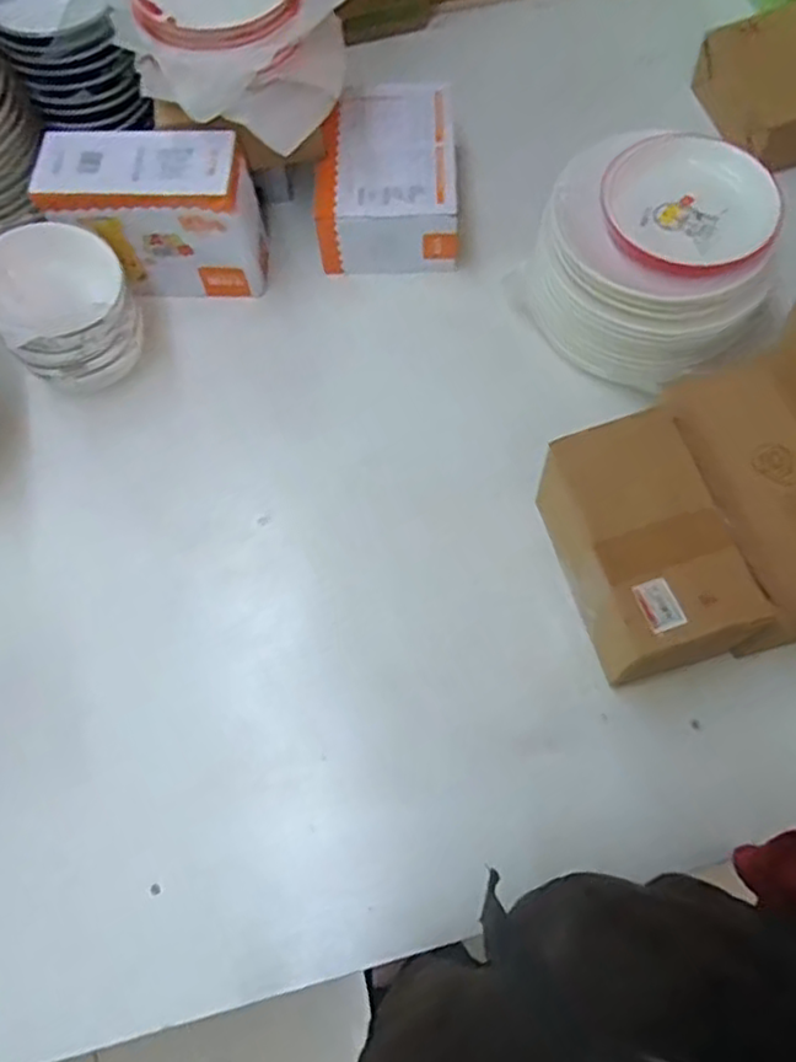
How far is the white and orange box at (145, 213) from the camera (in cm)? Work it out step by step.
Edge pixels: (29, 198), (258, 199)
Real size ~ 27.7 cm
Size in pixels = sqrt((258 - 29)**2 + (199 - 198)**2) = 229 px
Focal length ~ 750 px
Depth = focal length * real size / size in pixels = 750 * 27.7 / 229 = 90.7 cm
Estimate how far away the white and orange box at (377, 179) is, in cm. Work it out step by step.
Edge pixels: (387, 84), (387, 274)
Real size ~ 24.7 cm
Size in pixels = 274 - 84 = 190 px
Depth = focal length * real size / size in pixels = 750 * 24.7 / 190 = 97.5 cm
